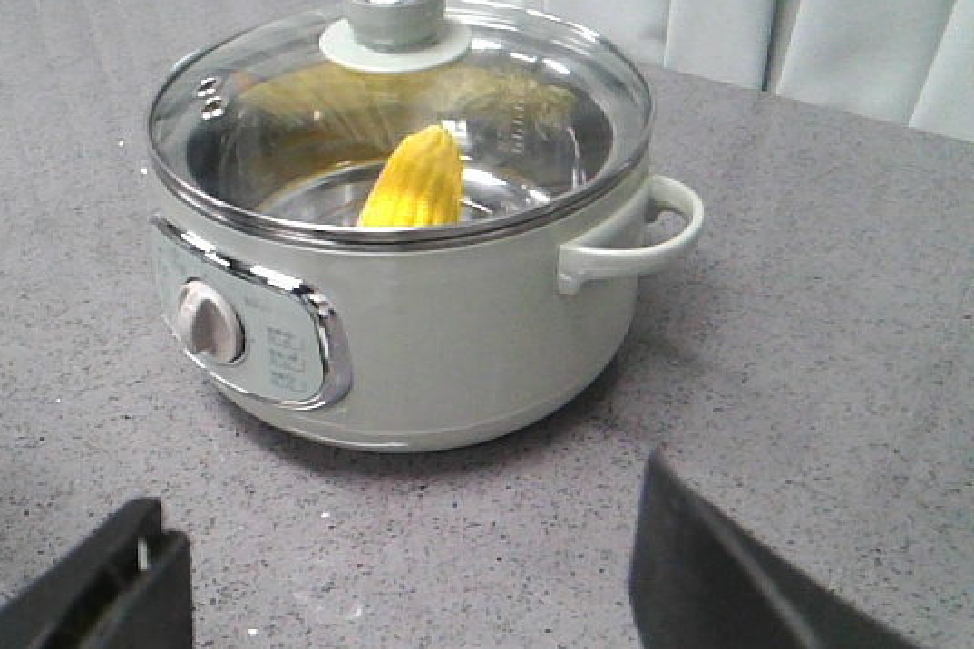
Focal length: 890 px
- In the direction the fingers point, how far is the silver knob at (390, 0) ahead of the jaws in inches?
- Close to 12.0 in.
- Measure the sideways offset of the lid from the jaws. (in inches)
- Should be 0.3 in to the left.
- How far must I translate sideways so my jaws align with the corn at (416, 191) in inches?
- Roughly 0.3 in to the right.
- What is the separation between the fingertips and the pot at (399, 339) in inches?
- approx 9.8 in
